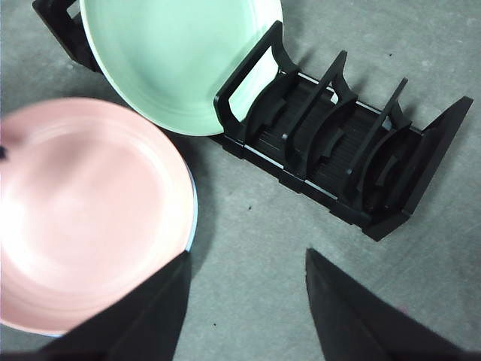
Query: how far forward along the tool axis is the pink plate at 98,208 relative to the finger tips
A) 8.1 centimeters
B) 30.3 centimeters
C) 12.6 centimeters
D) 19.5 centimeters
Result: D
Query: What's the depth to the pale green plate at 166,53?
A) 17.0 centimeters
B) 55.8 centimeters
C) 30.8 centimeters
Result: C
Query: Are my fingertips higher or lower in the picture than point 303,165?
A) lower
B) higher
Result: A
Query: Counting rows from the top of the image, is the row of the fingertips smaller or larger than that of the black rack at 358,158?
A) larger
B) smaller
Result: A
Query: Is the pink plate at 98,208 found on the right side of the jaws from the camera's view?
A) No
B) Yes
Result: A
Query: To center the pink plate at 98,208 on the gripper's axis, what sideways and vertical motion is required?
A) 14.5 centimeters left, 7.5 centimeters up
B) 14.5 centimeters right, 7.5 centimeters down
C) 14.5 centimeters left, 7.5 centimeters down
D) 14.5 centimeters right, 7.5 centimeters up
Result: C
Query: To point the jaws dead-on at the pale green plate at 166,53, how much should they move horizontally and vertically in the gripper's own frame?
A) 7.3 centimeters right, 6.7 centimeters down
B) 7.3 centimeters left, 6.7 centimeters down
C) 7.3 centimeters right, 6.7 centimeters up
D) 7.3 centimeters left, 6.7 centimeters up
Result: D
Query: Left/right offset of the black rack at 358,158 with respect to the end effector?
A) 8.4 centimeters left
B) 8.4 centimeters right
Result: B
